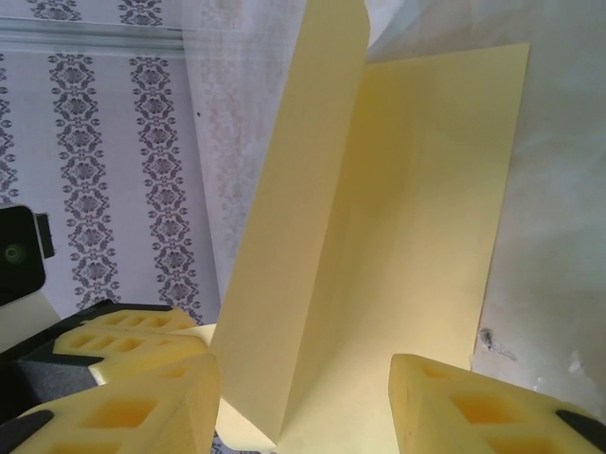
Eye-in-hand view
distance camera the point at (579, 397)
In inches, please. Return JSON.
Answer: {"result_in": 3.3}
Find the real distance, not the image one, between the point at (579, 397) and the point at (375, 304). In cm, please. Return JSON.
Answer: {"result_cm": 8.2}
